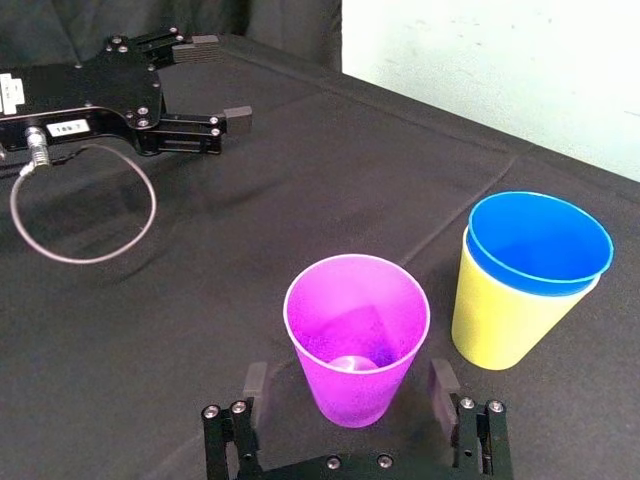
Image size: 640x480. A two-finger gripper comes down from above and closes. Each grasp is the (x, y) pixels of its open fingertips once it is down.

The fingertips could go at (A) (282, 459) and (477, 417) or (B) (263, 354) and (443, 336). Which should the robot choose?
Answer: B

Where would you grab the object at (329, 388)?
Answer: [[268, 336], [443, 350]]

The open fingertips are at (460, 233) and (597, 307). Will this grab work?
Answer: Yes

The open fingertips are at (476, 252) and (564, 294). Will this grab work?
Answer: No

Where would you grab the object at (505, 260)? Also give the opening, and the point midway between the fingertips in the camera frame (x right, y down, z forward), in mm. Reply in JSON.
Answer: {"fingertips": [[442, 240], [607, 309]], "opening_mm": 85, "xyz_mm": [102, 14, 207]}

